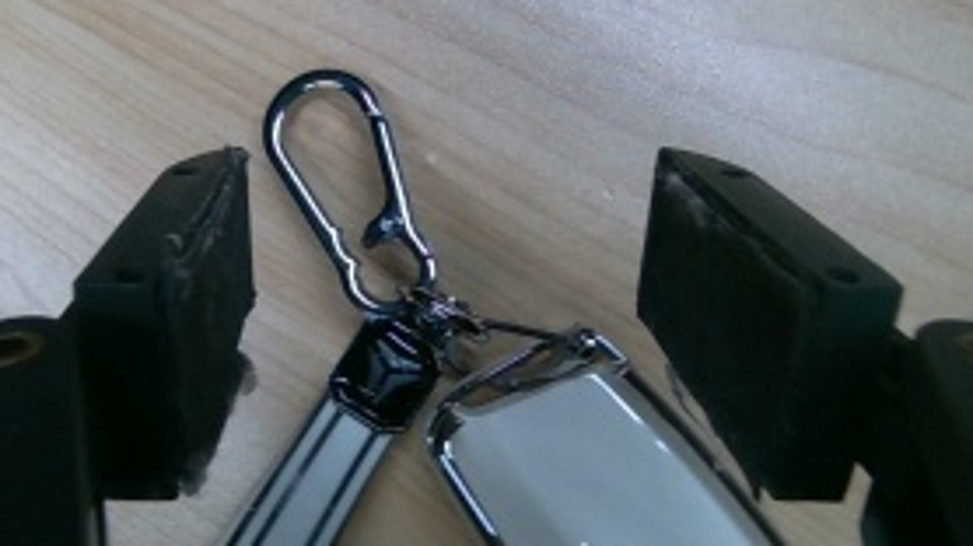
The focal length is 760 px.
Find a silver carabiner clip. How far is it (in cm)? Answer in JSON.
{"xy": [390, 229], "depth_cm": 13.8}
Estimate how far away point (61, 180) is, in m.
0.14
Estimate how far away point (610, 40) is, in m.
0.14
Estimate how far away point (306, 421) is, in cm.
13.4
